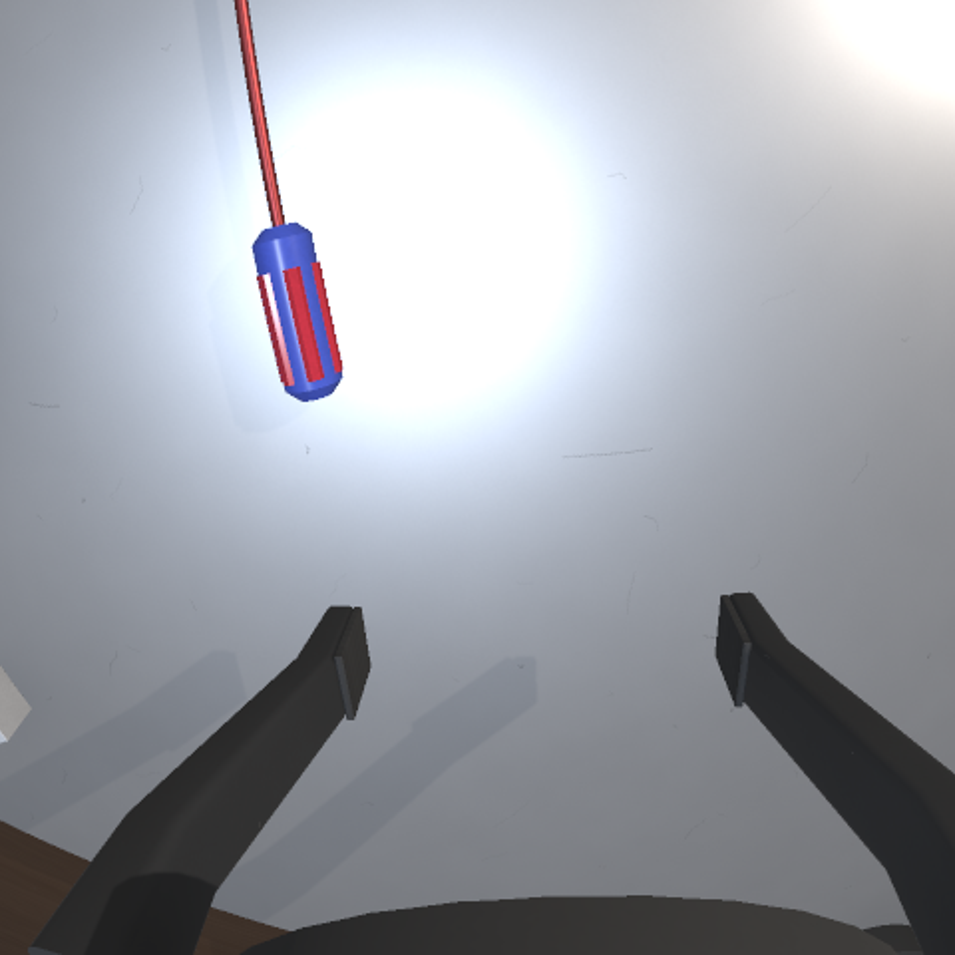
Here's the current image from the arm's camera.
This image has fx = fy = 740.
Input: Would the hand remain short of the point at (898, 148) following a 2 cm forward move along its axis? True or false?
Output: true
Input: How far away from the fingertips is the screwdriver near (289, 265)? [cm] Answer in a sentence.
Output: The separation between the fingertips and the screwdriver near (289, 265) measures 9.8 cm.
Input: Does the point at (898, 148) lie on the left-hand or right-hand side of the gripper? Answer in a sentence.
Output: From the hand's current position, the point at (898, 148) is to the right.
